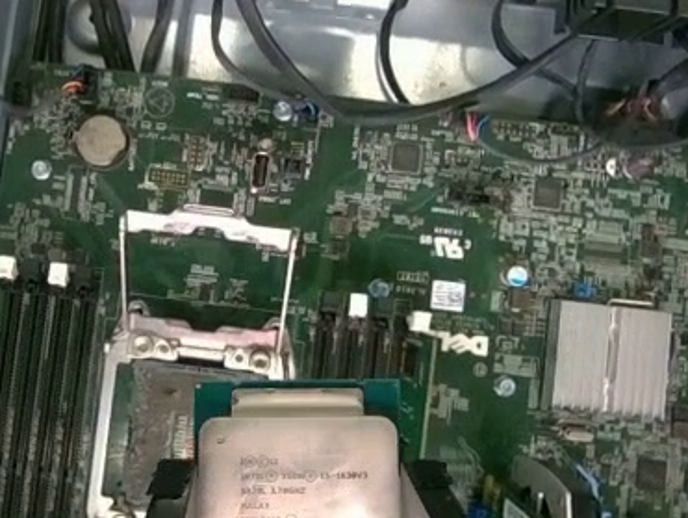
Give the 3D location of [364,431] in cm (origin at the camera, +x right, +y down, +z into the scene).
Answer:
(0.4, 3.7, 16.4)

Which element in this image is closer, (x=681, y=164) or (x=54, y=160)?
(x=54, y=160)

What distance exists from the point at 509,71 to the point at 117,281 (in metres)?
0.185

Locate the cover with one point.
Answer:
(206, 225)

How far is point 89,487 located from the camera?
0.286 m

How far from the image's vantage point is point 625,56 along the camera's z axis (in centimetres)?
30.8

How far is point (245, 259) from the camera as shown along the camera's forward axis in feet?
0.962

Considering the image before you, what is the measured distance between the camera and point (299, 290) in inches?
11.64

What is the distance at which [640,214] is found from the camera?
1.018ft

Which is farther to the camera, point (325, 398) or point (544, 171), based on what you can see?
point (544, 171)

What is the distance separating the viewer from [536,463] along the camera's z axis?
0.264 metres

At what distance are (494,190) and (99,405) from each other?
179 mm

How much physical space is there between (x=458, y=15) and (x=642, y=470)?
198 mm

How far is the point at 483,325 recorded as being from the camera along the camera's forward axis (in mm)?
304

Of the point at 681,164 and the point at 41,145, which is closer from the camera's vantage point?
the point at 41,145

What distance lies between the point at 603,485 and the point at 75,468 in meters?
0.208

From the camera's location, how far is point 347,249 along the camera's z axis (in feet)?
0.976

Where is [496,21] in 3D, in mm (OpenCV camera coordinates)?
(59, -93, 291)
